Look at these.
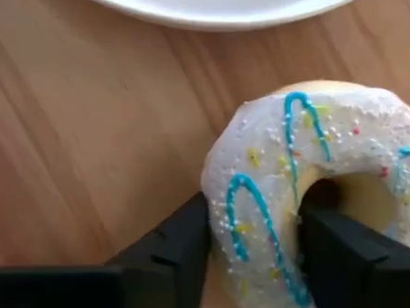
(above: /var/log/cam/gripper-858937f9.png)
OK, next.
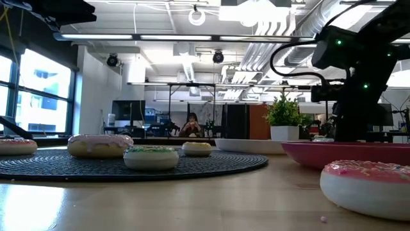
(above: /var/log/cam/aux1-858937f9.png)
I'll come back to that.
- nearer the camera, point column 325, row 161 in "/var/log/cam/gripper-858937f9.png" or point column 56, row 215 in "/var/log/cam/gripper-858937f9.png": point column 325, row 161 in "/var/log/cam/gripper-858937f9.png"
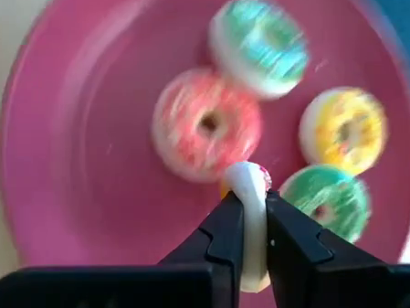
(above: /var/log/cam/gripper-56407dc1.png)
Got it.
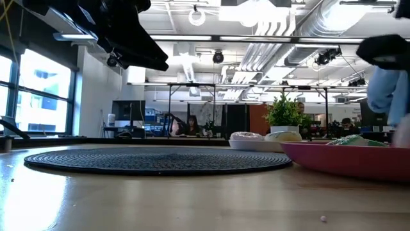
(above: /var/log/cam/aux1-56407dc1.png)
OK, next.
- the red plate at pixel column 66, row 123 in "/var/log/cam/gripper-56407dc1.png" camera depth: 12cm
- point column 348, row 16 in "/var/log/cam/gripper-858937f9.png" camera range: 11cm
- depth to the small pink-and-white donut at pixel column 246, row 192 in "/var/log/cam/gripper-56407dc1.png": 10cm
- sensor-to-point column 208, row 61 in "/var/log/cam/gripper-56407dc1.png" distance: 15cm
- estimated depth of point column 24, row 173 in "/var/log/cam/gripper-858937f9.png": 10cm
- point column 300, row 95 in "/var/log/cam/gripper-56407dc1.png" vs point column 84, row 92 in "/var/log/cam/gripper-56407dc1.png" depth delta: 4cm
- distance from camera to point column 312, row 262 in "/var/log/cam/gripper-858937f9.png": 8cm
